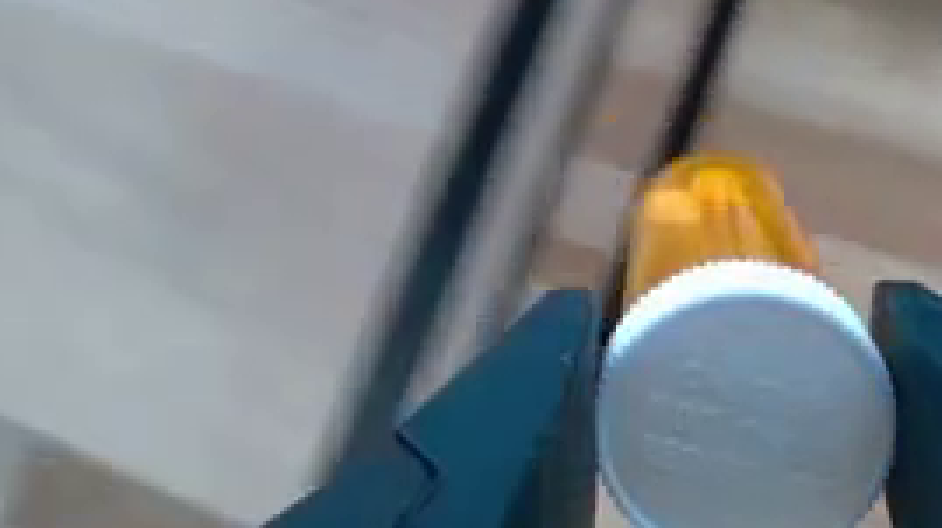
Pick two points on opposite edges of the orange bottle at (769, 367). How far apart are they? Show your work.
True span ≈ 2.4 cm
Endpoints: (606, 340), (889, 388)
Span in the image = √((889 − 606)² + (388 − 340)²) = 287 px
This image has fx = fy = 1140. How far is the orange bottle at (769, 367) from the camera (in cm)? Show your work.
Distance = focal length × true span ÷ span in the image = 1140 × 2.4 ÷ 287 = 9.5 cm
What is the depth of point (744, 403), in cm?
9.5
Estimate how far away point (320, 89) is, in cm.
22.9
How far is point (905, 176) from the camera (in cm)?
35.6
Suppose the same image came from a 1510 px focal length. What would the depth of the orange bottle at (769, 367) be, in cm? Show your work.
Distance = focal length × true span ÷ span in the image = 1510 × 2.4 ÷ 287 = 12.6 cm
